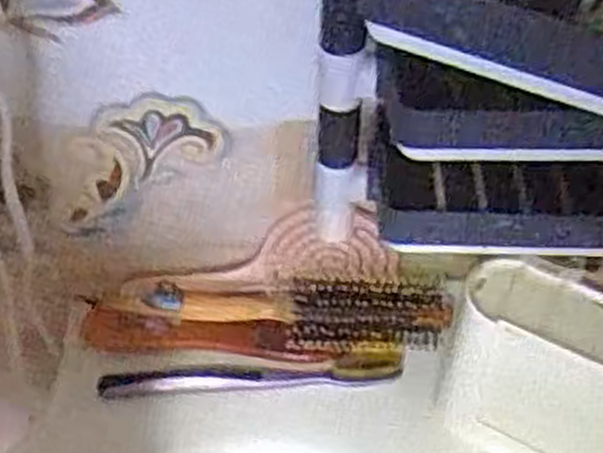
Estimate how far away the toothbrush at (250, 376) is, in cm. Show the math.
Opposite edges: (96, 385), (403, 368)
Real size across the line of sight ~ 17.7 cm
Apparent size = sqrt((403 - 96)**2 + (385 - 368)**2) = 307 px
Focal length ~ 860 px
Distance from the camera = focal length * real size / apparent size = 860 * 17.7 / 307 = 49.6 cm
